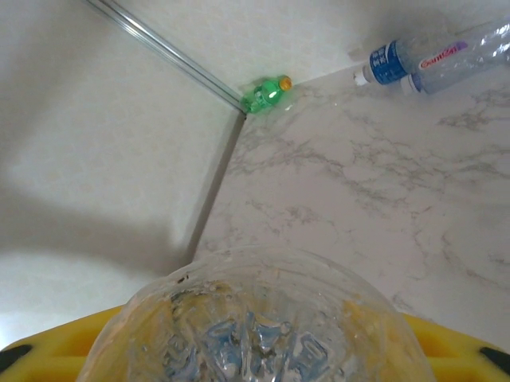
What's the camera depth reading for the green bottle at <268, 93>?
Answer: ~31.4 inches.
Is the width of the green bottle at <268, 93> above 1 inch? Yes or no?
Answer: Yes.
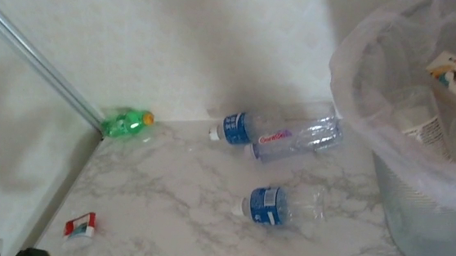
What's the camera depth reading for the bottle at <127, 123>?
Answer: ~34.0 inches.
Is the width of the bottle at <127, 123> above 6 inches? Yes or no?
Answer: No.
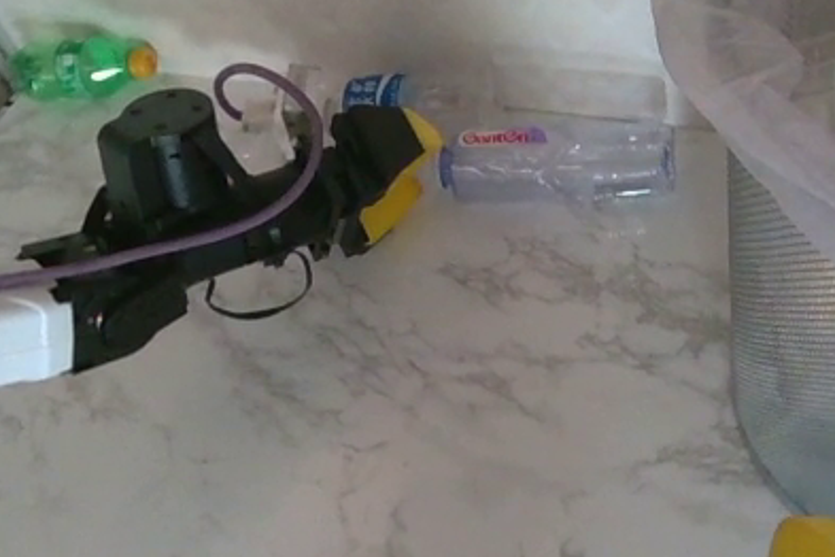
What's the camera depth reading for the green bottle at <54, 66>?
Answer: ~33.6 inches.
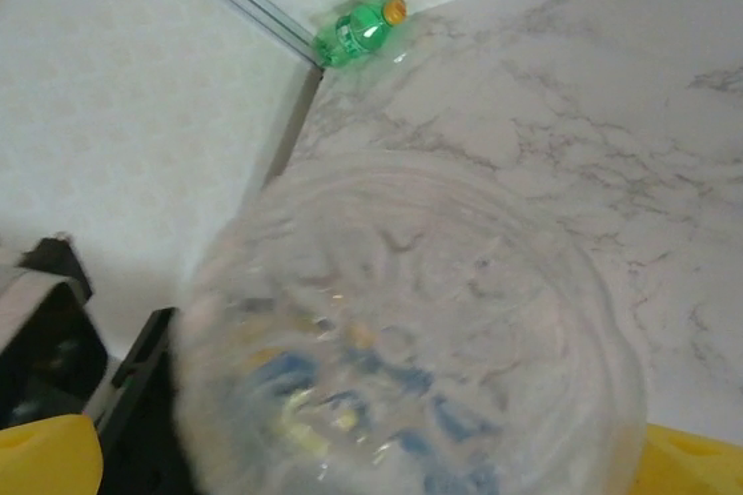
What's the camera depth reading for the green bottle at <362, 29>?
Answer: ~28.0 inches.
